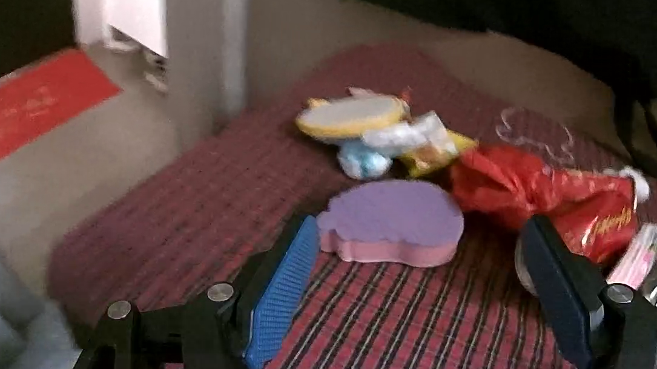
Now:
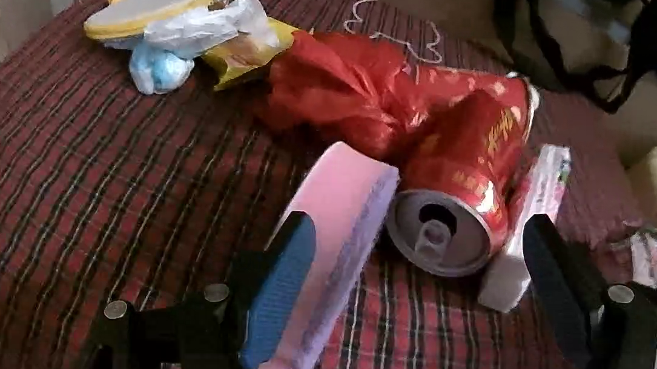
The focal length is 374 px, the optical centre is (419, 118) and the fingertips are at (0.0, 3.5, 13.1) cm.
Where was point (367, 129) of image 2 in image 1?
[517, 215]
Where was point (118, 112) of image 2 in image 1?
[334, 189]
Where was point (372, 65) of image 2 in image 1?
[520, 169]
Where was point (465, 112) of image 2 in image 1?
[586, 203]
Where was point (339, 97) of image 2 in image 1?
[497, 192]
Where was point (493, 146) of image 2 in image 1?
[604, 229]
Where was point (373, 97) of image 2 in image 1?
[521, 192]
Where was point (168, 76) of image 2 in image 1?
[373, 167]
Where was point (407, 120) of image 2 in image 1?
[544, 207]
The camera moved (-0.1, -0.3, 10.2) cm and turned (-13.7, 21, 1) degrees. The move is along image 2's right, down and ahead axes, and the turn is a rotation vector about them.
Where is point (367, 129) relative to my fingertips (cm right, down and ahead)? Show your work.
Same point in image 1: (517, 215)
Lens distortion: too large to triangulate
Depth: about 17.7 cm
Right of the camera = (x - centre x) * depth / focal length = (367 - 419) * 17.7 / 374 = -2.5 cm
Down from the camera = (y - centre y) * depth / focal length = (129 - 118) * 17.7 / 374 = 0.5 cm
From the fingertips = (right, down, depth) - fingertips = (-2.5, 0.5, 17.7) - (0.0, 3.5, 13.1) = (-2.5, -3.0, 4.6) cm
Would the fingertips close on that exact spot? no
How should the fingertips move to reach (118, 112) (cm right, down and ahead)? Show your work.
Same point in image 1: (334, 189)
Lens distortion: too large to triangulate
Depth: about 17.7 cm
Right of the camera: about -18.7 cm
Down from the camera: about -0.4 cm
From the fingertips = (right, down, depth) - fingertips = (-18.7, -0.4, 17.7) - (0.0, 3.5, 13.1) = (-18.7, -3.9, 4.6) cm
Would the fingertips close on that exact spot? no
